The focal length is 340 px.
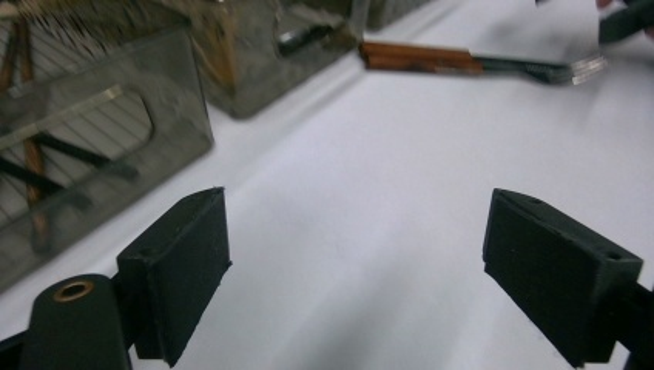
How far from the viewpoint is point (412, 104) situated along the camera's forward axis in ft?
0.82

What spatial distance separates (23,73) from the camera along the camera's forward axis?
0.23m

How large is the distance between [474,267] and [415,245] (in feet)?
0.10

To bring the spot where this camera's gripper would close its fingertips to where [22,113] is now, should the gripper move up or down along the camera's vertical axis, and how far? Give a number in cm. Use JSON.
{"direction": "up", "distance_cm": 3.2}

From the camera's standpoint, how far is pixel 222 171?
195 mm

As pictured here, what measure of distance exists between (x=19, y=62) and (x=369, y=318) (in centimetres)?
29.9

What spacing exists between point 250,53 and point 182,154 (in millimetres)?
70

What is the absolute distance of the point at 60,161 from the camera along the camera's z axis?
18.4 cm

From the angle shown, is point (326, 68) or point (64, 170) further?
point (326, 68)

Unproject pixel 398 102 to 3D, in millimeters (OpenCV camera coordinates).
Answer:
(54, -62, 251)

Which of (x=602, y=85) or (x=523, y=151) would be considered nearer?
(x=523, y=151)

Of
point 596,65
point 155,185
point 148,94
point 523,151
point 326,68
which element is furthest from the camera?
point 596,65

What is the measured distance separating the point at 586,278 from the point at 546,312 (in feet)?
0.05

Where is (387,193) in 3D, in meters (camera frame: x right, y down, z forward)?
(0.035, 0.005, 0.195)

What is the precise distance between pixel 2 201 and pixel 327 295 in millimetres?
169

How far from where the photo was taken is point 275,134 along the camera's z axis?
0.715 feet

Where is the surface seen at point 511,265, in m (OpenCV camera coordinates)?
(0.048, 0.021, 0.086)

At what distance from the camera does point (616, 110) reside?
0.879 feet

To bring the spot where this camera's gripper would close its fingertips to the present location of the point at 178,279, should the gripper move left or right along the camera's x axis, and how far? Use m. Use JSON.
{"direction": "left", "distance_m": 0.041}

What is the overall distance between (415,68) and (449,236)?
157 millimetres

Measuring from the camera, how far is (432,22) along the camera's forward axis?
344 mm

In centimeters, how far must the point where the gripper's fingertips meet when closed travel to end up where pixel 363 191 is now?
8.2

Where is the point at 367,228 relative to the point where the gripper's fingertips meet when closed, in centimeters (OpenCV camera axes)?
(1.2, 1.6, 6.5)

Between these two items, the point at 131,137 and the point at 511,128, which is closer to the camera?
the point at 131,137

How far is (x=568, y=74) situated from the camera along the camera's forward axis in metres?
0.29

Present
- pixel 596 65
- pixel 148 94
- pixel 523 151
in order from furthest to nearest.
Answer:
1. pixel 596 65
2. pixel 523 151
3. pixel 148 94

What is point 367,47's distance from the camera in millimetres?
280
